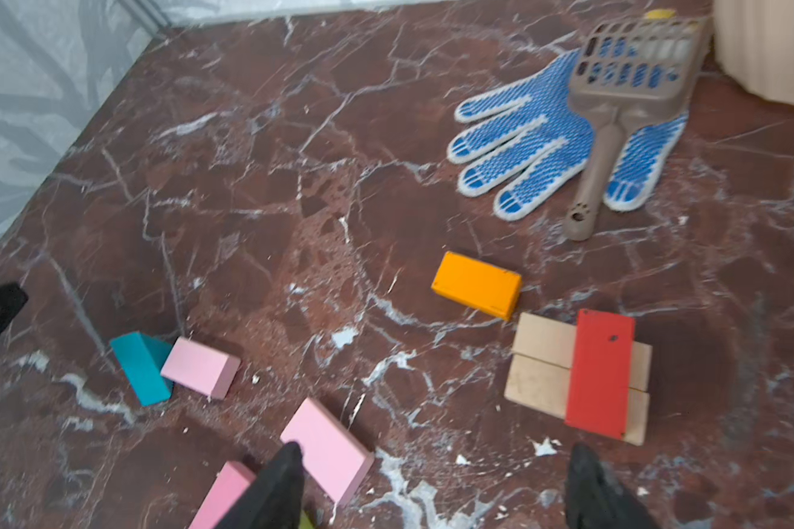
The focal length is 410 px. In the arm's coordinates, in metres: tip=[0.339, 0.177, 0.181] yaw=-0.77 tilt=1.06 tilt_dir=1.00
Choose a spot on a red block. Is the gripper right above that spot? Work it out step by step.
Red block: pixel (599, 373)
Spot straight below the gripper: (524, 482)
Error right in the image: about 0.050 m
Error up in the image: about 0.047 m
Image right, in the arm's axes = (cos(yaw), sin(yaw)) = (cos(-0.77), sin(-0.77)) = (0.718, -0.696)
Image up, in the arm's axes = (-sin(yaw), cos(yaw)) = (0.696, 0.718)
Move = error right * image right + error up * image up = 0.050 * (0.718, -0.696) + 0.047 * (0.696, 0.718) = (0.069, -0.001) m
Goal = tip + move = (0.339, 0.177) + (0.069, -0.001) = (0.408, 0.176) m
Distance to move = sqrt(0.069^2 + (-0.001)^2) = 0.069 m
Lined up (within 0.02 m)? 0.069 >= 0.02, so no
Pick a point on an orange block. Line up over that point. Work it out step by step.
Orange block: pixel (474, 282)
Spot straight below the gripper: (524, 482)
Error right in the image: about -0.018 m
Error up in the image: about 0.112 m
Image right, in the arm's axes = (cos(yaw), sin(yaw)) = (cos(-0.77), sin(-0.77)) = (0.718, -0.696)
Image up, in the arm's axes = (-sin(yaw), cos(yaw)) = (0.696, 0.718)
Move = error right * image right + error up * image up = -0.018 * (0.718, -0.696) + 0.112 * (0.696, 0.718) = (0.065, 0.093) m
Goal = tip + move = (0.339, 0.177) + (0.065, 0.093) = (0.404, 0.270) m
Distance to move = sqrt(0.065^2 + 0.093^2) = 0.113 m
Lined up before the move (within 0.02 m)? 0.113 >= 0.02, so no
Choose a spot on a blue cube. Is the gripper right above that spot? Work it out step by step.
Blue cube: pixel (139, 350)
Spot straight below the gripper: (524, 482)
Error right in the image: about -0.289 m
Error up in the image: about 0.089 m
Image right, in the arm's axes = (cos(yaw), sin(yaw)) = (cos(-0.77), sin(-0.77)) = (0.718, -0.696)
Image up, in the arm's axes = (-sin(yaw), cos(yaw)) = (0.696, 0.718)
Move = error right * image right + error up * image up = -0.289 * (0.718, -0.696) + 0.089 * (0.696, 0.718) = (-0.146, 0.265) m
Goal = tip + move = (0.339, 0.177) + (-0.146, 0.265) = (0.193, 0.442) m
Distance to move = sqrt((-0.146)^2 + 0.265^2) = 0.303 m
Lined up (within 0.02 m)? 0.303 >= 0.02, so no
